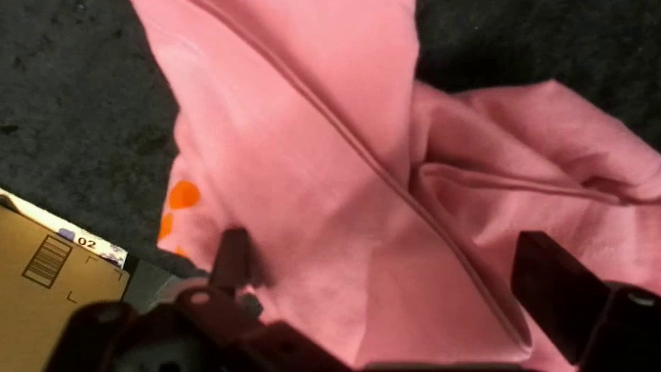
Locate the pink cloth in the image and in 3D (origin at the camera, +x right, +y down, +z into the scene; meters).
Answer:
(283, 132), at (-0.015, -0.017, 0.167)

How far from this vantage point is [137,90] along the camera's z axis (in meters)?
0.201

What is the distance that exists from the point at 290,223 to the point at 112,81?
3.72 inches

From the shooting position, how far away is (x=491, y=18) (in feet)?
0.608

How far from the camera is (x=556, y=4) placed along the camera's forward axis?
183 millimetres

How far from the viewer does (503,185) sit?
0.182 m

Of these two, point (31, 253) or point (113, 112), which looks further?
point (31, 253)

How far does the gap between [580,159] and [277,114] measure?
109mm

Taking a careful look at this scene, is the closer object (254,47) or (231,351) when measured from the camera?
(231,351)

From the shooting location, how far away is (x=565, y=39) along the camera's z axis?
190 mm

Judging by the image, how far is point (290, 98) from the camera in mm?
164

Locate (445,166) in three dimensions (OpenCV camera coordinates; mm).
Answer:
(39, -7, 182)

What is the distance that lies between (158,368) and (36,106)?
0.484ft

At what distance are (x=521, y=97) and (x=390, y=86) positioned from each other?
0.167ft

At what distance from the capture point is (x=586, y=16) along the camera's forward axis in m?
0.185

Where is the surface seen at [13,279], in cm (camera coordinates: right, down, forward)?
(-38.6, 11.5, 60.1)

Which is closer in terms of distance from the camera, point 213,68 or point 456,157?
point 213,68

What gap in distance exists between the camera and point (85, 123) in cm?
21.0
